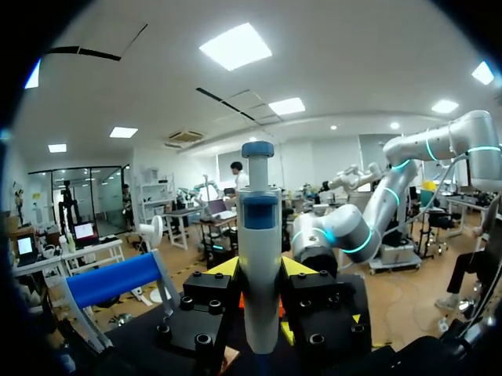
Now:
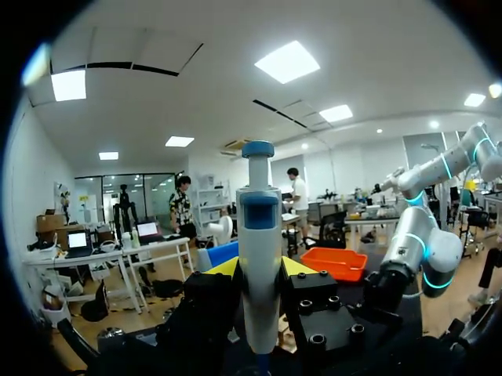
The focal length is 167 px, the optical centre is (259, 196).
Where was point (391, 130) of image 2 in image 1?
[346, 127]
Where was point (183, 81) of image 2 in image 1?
[126, 66]
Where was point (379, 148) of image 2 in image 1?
[332, 144]
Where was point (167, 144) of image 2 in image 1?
[111, 135]
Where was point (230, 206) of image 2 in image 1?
[174, 201]
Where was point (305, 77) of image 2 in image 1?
[255, 64]
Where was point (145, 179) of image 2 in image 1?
[93, 173]
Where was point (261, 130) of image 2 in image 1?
[206, 121]
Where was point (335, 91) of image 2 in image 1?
[287, 82]
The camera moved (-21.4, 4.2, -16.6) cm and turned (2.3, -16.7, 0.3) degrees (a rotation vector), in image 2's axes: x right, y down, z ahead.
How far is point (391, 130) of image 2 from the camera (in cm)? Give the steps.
Match in image 1: (346, 127)
Lens distortion: too large to triangulate
Depth by eye ≈ 313.5 cm
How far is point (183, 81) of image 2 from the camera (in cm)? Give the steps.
Match in image 1: (126, 66)
Lens distortion: too large to triangulate
Depth by eye ≈ 157.4 cm
